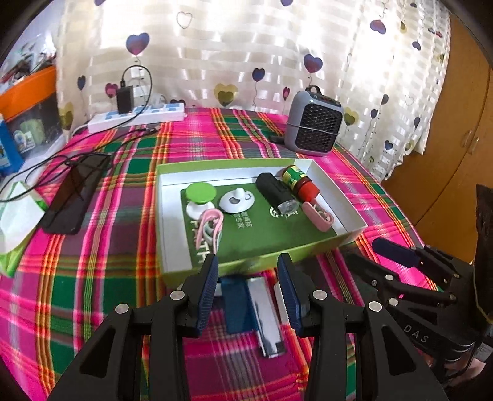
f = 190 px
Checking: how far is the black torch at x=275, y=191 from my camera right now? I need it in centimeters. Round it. 24 centimeters
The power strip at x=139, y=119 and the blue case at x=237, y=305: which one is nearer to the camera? The blue case
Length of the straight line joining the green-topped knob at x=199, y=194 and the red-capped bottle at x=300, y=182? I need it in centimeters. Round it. 14 centimeters
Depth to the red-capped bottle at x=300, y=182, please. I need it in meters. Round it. 0.25 meters
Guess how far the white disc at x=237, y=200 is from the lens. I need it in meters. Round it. 0.22 meters
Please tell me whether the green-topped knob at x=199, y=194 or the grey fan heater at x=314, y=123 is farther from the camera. The grey fan heater
